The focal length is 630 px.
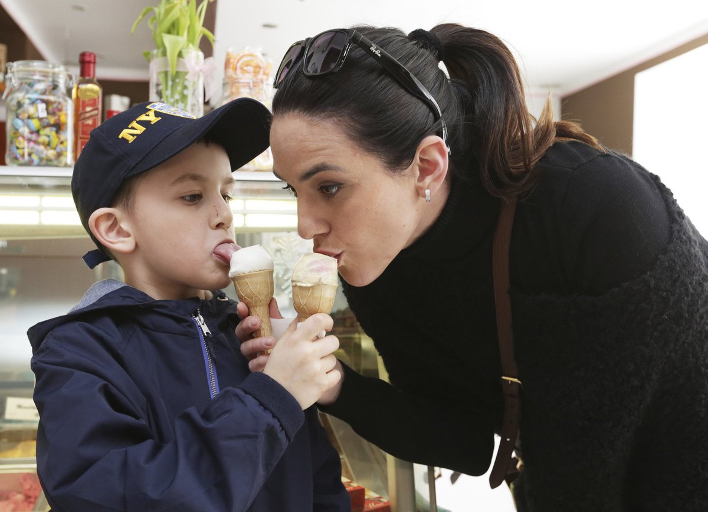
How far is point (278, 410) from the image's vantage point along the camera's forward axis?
1.20m

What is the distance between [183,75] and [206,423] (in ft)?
5.42

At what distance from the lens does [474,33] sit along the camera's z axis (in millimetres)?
1679

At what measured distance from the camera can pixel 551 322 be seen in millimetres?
1520

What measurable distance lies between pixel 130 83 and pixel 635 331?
923cm

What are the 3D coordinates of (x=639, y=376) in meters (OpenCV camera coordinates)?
(0.66, 0.28, 1.46)

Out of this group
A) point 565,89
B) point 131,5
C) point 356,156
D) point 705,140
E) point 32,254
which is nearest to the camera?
point 356,156

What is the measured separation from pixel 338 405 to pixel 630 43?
25.1 feet

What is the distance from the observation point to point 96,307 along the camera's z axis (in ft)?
4.27

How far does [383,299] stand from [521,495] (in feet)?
2.30

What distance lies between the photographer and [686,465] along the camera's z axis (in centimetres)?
149

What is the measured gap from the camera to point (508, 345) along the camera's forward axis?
1588 millimetres

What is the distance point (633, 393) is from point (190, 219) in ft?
3.58

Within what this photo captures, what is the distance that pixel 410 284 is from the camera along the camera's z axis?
1.78 metres

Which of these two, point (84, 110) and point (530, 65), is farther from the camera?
point (530, 65)

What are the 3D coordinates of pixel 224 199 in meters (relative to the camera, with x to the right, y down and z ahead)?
(-0.32, -0.14, 1.55)

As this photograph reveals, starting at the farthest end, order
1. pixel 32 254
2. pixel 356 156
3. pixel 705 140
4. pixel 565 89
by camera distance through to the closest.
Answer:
pixel 565 89
pixel 705 140
pixel 32 254
pixel 356 156

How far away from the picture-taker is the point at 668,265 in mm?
1435

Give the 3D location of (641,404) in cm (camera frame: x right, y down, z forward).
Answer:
(67, 35, 148)

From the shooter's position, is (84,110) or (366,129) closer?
(366,129)

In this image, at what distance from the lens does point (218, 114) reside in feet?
4.74

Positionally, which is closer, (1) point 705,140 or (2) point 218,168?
(2) point 218,168

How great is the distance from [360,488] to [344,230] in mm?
1004
